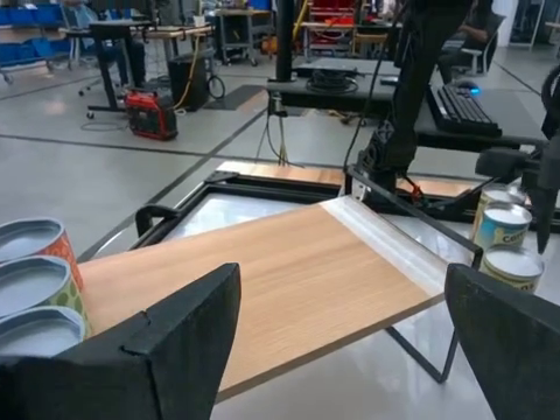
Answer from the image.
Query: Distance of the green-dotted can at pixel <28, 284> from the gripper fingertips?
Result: 25.6 centimeters
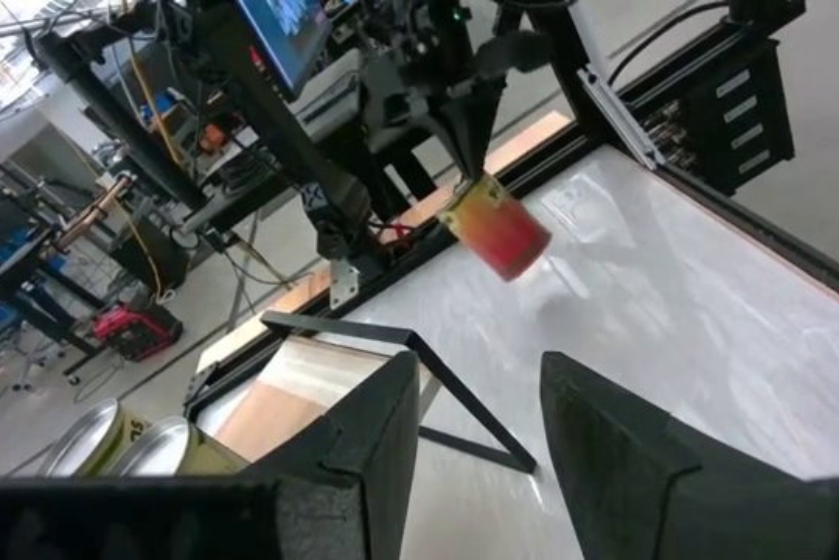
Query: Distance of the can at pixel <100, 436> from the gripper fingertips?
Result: 29.0 centimeters
